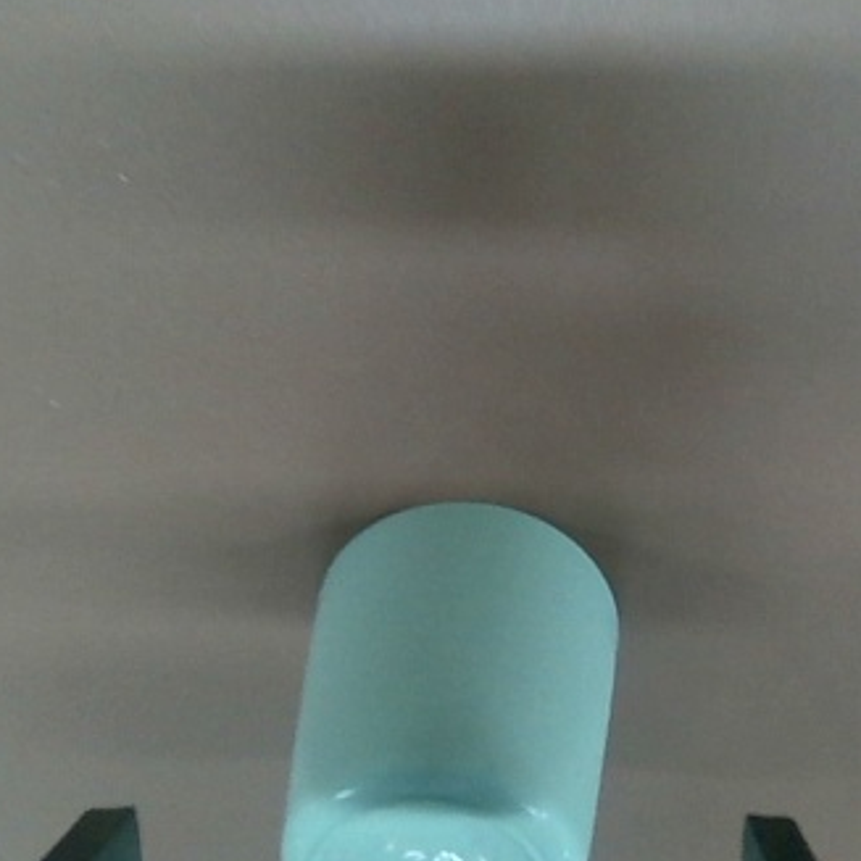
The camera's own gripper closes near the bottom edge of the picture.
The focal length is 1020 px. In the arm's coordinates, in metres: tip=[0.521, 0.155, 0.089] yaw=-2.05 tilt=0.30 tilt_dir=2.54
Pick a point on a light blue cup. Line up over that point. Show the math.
Light blue cup: pixel (456, 688)
Where the gripper would land: (456, 805)
Gap right in the image ≈ -0.002 m
Gap up in the image ≈ 0.007 m
Image right, in the arm's axes = (cos(yaw), sin(yaw)) = (cos(-2.05), sin(-2.05)) = (-0.461, -0.887)
Image up, in the arm's axes = (-sin(yaw), cos(yaw)) = (0.887, -0.461)
Move = gap right · image right + gap up · image up = -0.002 · (-0.461, -0.887) + 0.007 · (0.887, -0.461) = (0.007, -0.001) m
Target = tip + move = (0.521, 0.155) + (0.007, -0.001) = (0.528, 0.154) m
Distance to move = √(0.007² + (-0.001)²) = 0.007 m
Lined up before moving (within 0.02 m)? 0.007 < 0.02, so yes
